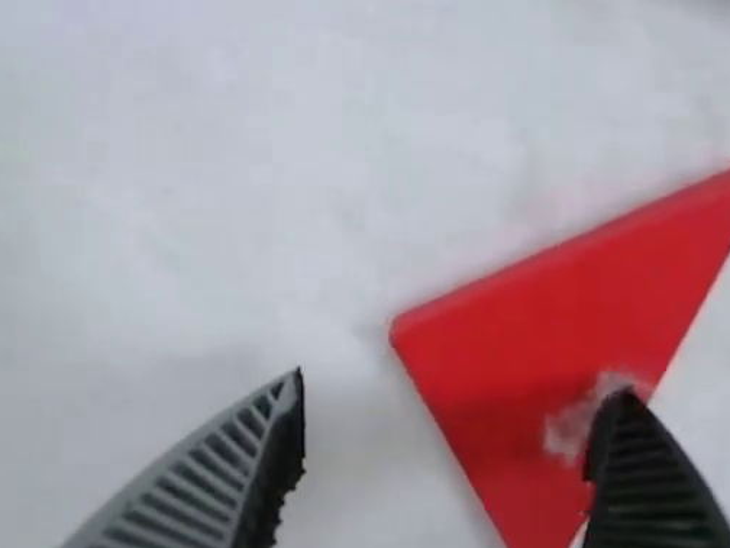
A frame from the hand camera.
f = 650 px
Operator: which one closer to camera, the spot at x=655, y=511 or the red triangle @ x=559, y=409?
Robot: The spot at x=655, y=511
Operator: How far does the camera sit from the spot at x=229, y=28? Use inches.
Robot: 4.4 in
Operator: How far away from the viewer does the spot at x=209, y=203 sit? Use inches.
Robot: 4.9 in
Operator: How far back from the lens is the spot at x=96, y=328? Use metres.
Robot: 0.135 m
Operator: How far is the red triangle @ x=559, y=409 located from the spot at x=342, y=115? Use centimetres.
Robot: 7.0 cm
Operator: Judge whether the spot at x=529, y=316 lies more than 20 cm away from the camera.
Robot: Nope
